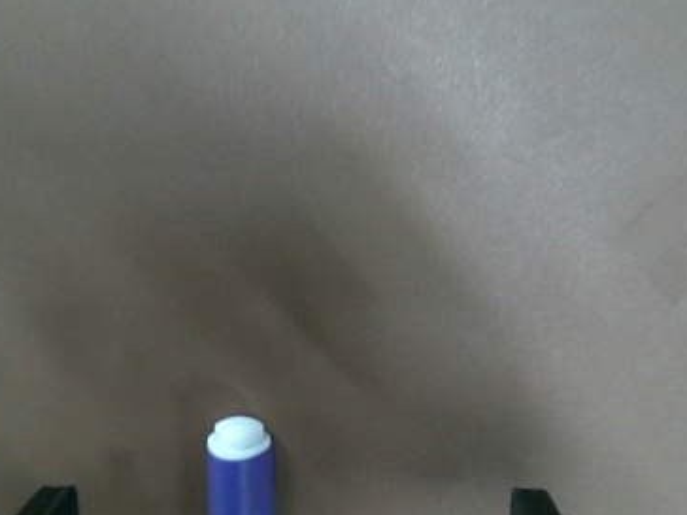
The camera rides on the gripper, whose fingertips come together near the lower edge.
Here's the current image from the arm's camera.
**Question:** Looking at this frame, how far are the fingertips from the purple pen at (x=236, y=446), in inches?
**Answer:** 0.8 inches.

